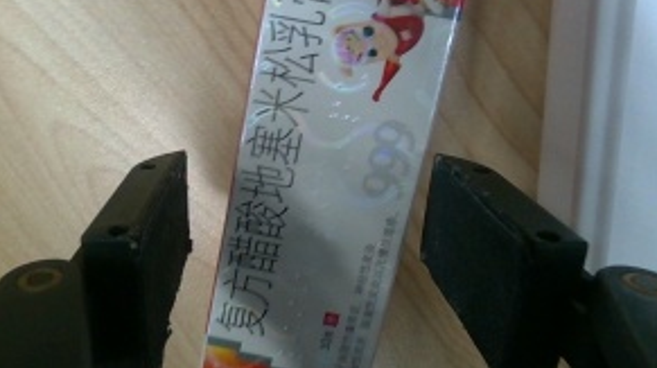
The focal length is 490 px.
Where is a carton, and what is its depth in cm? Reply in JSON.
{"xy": [333, 181], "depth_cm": 10.6}
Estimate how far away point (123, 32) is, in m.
0.126
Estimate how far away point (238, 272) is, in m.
0.110
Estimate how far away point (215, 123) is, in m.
0.129
